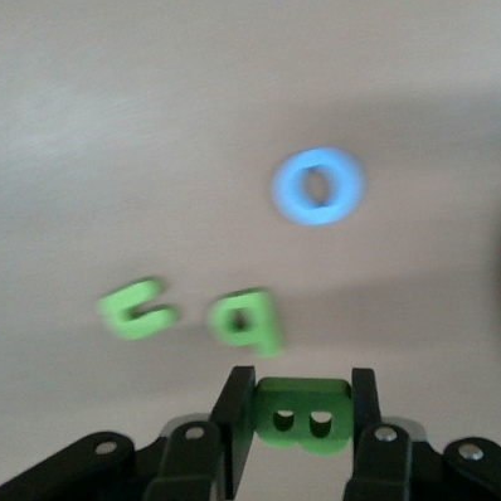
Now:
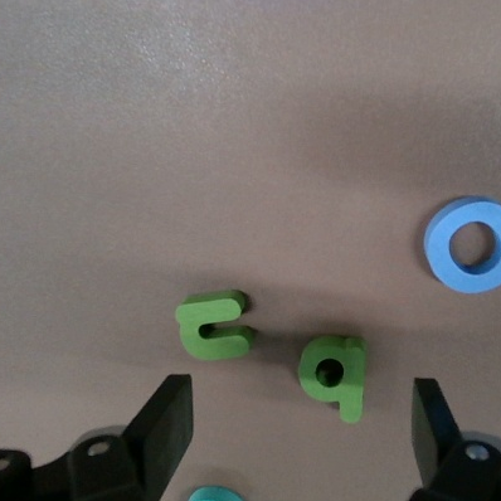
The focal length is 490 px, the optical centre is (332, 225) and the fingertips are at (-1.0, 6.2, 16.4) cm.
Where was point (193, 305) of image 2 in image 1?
[111, 296]
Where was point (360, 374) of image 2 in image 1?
[265, 315]
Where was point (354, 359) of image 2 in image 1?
[255, 303]
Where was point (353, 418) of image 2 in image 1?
[271, 353]
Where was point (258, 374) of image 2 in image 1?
[183, 337]
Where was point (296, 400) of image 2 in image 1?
[222, 353]
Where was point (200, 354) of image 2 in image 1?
[129, 334]
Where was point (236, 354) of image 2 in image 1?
[159, 326]
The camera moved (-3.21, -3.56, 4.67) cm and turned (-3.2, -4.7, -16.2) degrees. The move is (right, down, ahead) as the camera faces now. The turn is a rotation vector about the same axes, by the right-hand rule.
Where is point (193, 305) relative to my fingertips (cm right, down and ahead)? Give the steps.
Match in image 1: (111, 296)
Lens distortion: small
Corrected for the turn = (111, 296) rotated by (3.2, 4.7, 16.2) degrees = (151, 210)
Disparity in y = 210 - 305 = -95 px
Pixels from centre = 210 - 225 = -15 px
Depth = (focal length × move down - pixels from centre × move ahead) / disparity = (490 × (-3.56) - (-15) × 4.67) / (-95) = (-1744.4 - (-70.05)) / (-95) = -1674.35 / (-95) = 17.6 cm
Right of the camera = (x - centre x) × depth / focal length = (193 - 332) × 17.6 / 490 = -5.0 cm
Down from the camera = (y - centre y) × depth / focal length = (305 - 225) × 17.6 / 490 = 2.9 cm
From the fingertips = (right, down, depth) - fingertips = (-5.0, 2.9, 17.6) - (-1.0, 6.2, 16.4) = (-4.0, -3.3, 1.2) cm
Would closing now pinch that exact spot? no
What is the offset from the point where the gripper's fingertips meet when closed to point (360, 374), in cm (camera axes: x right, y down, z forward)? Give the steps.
Match in image 1: (265, 315)
Lens distortion: small
Corrected for the turn = (265, 315) rotated by (3.2, 4.7, 16.2) degrees = (287, 270)
Disparity in y = 270 - 374 = -104 px
Pixels from centre = 270 - 225 = 45 px
Depth = (focal length × move down - pixels from centre × move ahead) / disparity = (490 × (-3.56) - 45 × 4.67) / (-104) = (-1744.4 - 210.15) / (-104) = -1954.55 / (-104) = 18.8 cm
Right of the camera = (x - centre x) × depth / focal length = (360 - 332) × 18.8 / 490 = 1.1 cm
Down from the camera = (y - centre y) × depth / focal length = (374 - 225) × 18.8 / 490 = 5.7 cm
From the fingertips = (right, down, depth) - fingertips = (1.1, 5.7, 18.8) - (-1.0, 6.2, 16.4) = (2.1, -0.5, 2.4) cm
Would closing now pinch that exact spot? no
